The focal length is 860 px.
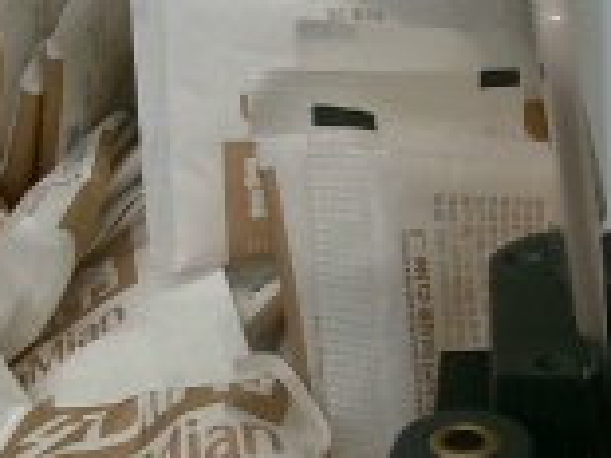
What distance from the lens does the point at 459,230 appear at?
0.10 m

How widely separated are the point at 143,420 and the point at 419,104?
0.05m

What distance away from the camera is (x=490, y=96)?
0.11 meters

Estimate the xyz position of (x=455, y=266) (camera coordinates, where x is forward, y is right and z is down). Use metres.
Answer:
(0.100, 0.018, 0.004)

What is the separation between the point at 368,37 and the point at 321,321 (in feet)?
0.13

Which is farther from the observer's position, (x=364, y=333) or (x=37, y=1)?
(x=37, y=1)

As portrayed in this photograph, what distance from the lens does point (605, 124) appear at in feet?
0.68

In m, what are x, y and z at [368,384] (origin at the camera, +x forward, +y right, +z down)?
(0.098, 0.007, 0.018)

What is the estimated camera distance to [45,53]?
6.30 inches

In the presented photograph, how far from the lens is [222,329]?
0.11 m

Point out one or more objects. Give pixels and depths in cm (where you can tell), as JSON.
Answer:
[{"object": "box", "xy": [557, 37]}, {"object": "sachets", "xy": [76, 452], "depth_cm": 9.5}]

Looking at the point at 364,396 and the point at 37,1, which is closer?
the point at 364,396

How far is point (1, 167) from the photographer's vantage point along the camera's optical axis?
17.9cm

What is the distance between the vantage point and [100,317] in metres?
0.12

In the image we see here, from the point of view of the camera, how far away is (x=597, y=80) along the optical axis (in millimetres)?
220

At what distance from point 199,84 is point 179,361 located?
0.04 m
